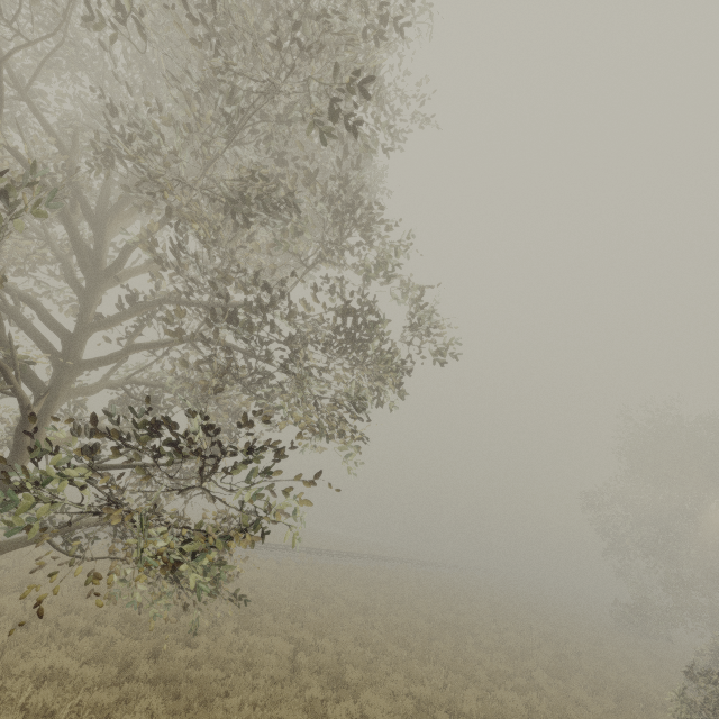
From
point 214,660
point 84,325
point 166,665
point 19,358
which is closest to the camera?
point 19,358

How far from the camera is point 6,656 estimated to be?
26.4 ft

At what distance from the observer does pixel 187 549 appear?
197 inches

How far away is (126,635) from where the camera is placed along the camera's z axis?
10414 millimetres

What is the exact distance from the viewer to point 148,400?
15.6 ft

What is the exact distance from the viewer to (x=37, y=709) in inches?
259

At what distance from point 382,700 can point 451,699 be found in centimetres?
315

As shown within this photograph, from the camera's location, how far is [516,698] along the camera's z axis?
12062 mm

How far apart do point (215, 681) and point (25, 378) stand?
901 centimetres

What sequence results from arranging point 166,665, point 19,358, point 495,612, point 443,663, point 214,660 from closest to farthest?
point 19,358, point 166,665, point 214,660, point 443,663, point 495,612

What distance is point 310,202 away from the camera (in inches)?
271

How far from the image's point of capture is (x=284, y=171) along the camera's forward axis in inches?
350

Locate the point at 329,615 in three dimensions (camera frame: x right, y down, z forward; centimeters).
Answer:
(-125, 1074, 1510)

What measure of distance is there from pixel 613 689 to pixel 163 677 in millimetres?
18598

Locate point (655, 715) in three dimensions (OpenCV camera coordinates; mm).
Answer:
(10962, 13167, 13312)

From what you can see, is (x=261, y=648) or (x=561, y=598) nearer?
(x=261, y=648)

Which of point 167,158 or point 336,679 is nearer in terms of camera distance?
point 167,158

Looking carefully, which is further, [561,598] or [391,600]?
[561,598]

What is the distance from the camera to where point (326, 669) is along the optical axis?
11227 mm

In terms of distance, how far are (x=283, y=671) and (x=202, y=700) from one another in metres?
2.38
